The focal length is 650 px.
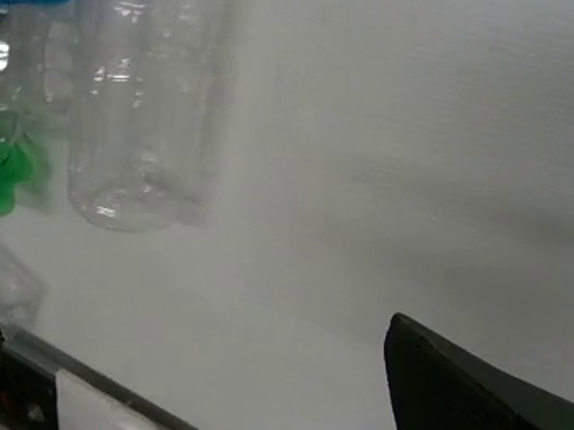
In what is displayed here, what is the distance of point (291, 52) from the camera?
0.315 meters

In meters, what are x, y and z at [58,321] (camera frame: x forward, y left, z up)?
(0.490, 0.179, -0.084)

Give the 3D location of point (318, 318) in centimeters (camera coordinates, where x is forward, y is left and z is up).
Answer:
(36.7, -1.7, -5.8)

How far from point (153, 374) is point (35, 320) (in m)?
0.121

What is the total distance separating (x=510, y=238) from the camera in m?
0.298

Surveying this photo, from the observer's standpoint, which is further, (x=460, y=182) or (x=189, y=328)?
(x=189, y=328)

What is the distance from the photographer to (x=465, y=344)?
32.8 centimetres

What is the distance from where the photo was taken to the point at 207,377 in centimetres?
42.9

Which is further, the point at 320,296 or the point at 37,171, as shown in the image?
the point at 37,171

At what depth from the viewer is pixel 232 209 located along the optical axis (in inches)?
14.44

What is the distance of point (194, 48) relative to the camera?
340 millimetres

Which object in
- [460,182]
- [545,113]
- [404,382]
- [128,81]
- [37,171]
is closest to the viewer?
[404,382]

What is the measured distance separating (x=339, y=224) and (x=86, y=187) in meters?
0.179

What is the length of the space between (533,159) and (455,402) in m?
0.198

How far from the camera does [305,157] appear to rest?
1.091 feet

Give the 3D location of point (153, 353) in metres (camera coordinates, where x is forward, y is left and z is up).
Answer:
(0.448, 0.095, -0.098)

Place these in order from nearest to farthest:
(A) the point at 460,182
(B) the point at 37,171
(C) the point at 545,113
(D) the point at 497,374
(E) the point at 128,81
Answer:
(D) the point at 497,374, (C) the point at 545,113, (A) the point at 460,182, (E) the point at 128,81, (B) the point at 37,171

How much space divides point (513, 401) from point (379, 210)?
23.1 cm

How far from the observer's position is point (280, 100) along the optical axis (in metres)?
0.327

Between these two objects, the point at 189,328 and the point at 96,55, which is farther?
the point at 189,328

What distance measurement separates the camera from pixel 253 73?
1.079ft

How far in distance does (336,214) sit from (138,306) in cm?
17.5

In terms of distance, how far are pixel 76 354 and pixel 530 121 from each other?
0.374 m
